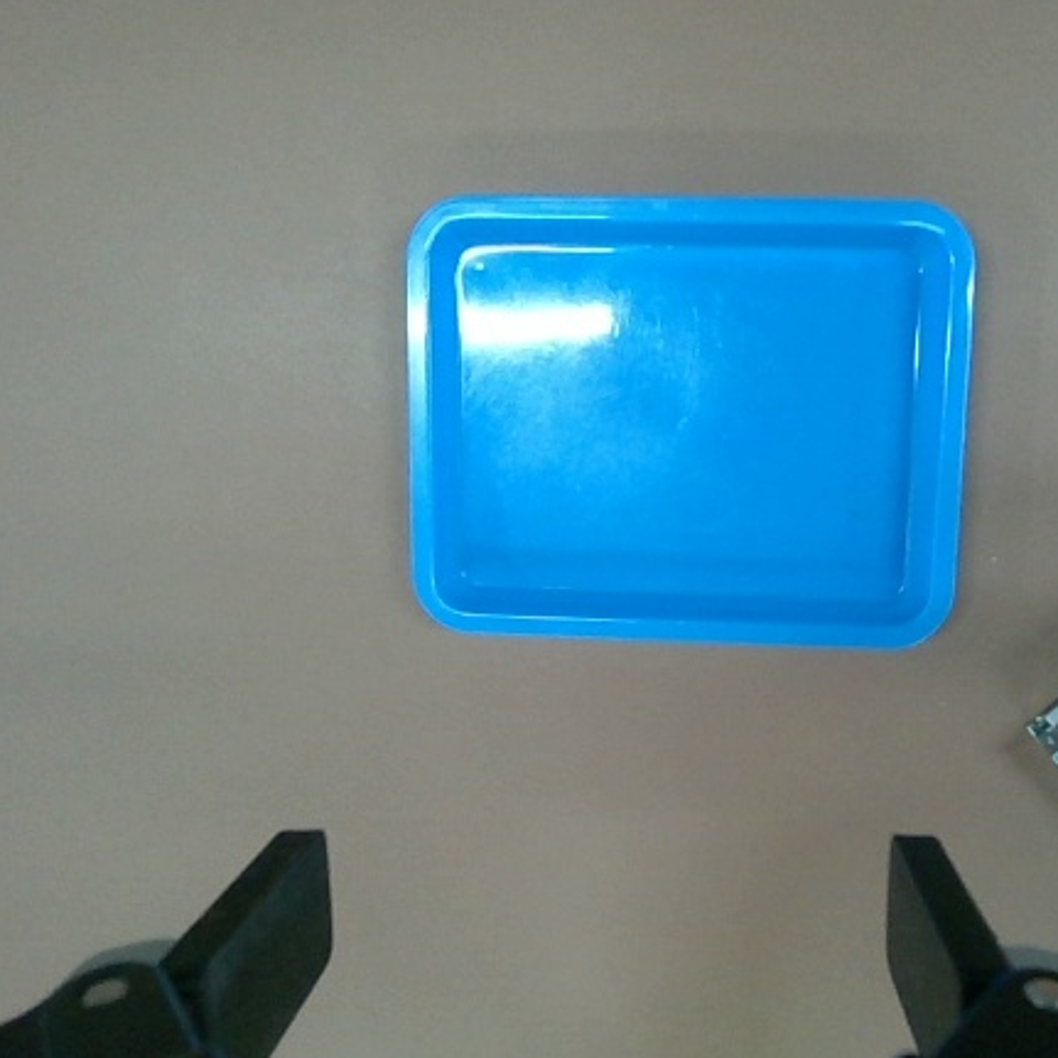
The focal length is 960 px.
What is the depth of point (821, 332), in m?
0.584
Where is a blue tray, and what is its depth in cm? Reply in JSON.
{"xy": [691, 406], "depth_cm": 59.5}
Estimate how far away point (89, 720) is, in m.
0.648
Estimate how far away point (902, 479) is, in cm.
59.4
